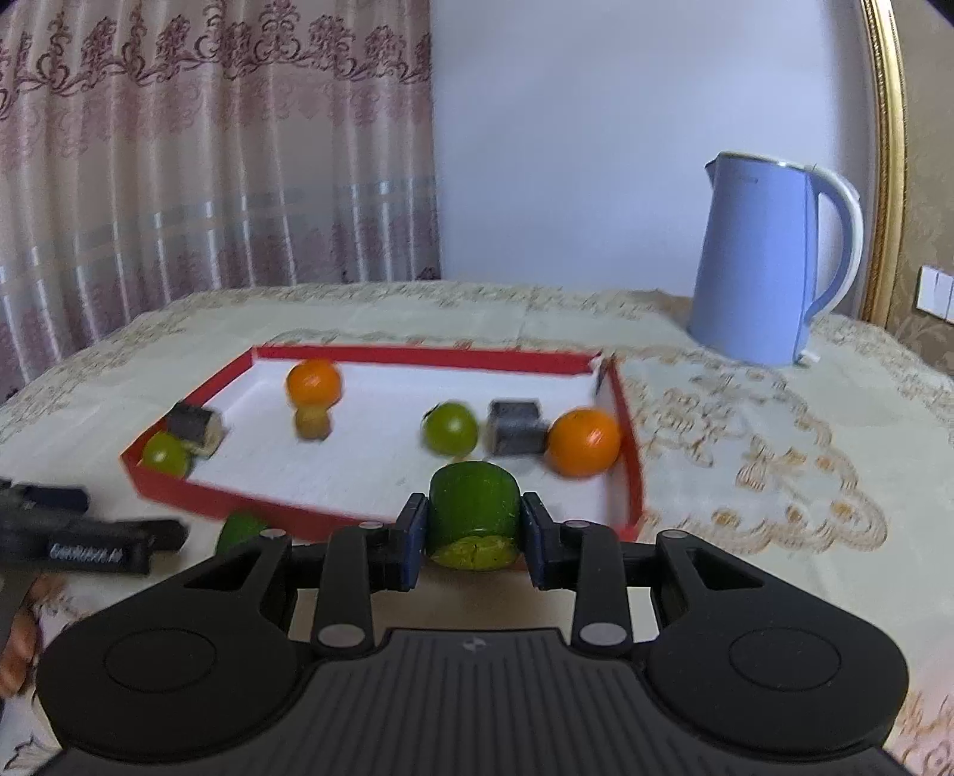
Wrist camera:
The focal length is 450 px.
(1) When shrinking the frame from the left edge only, which survives the crop longest, the blue kettle or the green fruit near (x=452, y=432)?
1. the green fruit
2. the blue kettle
Solution: 2. the blue kettle
(2) Trimming a strip off just one side edge, which side, left or right, would you crop to cut out the orange near (x=584, y=440) but keep the blue kettle?
1. left
2. right
Solution: 1. left
(3) Which side of the image is free of the embroidered cream cloth near (x=820, y=473), left or right?
1. left
2. right
Solution: 1. left
